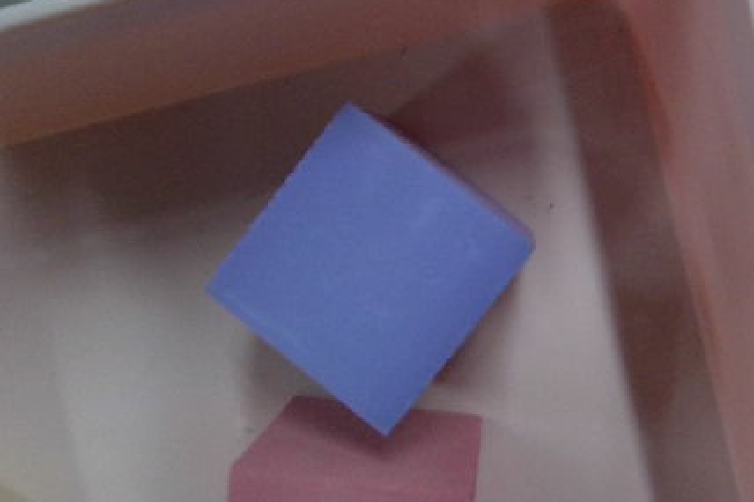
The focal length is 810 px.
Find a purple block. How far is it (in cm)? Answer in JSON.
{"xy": [377, 258], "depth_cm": 20.8}
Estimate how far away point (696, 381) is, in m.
0.262
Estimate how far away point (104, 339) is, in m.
0.274
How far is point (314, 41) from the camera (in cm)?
23.6
